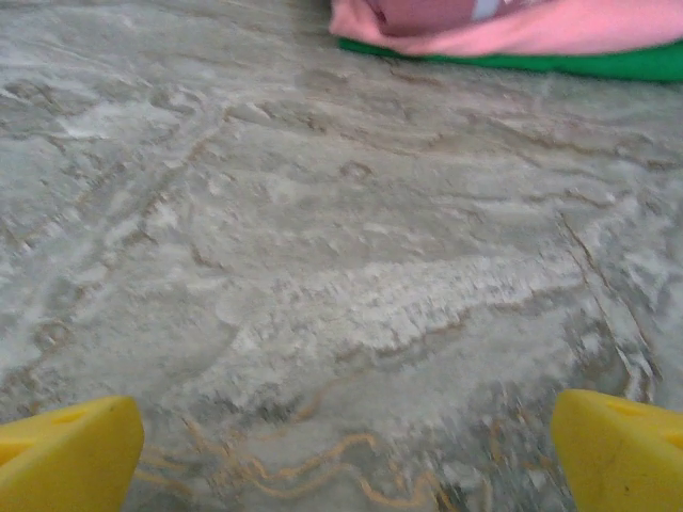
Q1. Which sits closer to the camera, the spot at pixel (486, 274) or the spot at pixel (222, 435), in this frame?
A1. The spot at pixel (222, 435)

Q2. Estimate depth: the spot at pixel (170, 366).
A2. Roughly 13.4 cm

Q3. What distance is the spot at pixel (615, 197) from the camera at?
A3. Roughly 20.0 cm

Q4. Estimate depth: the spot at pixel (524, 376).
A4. Roughly 14.2 cm

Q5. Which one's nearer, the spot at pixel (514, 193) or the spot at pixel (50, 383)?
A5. The spot at pixel (50, 383)

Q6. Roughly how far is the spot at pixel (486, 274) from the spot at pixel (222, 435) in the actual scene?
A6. Roughly 11.2 cm

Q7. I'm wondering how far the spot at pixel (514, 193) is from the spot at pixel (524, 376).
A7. Roughly 9.1 cm

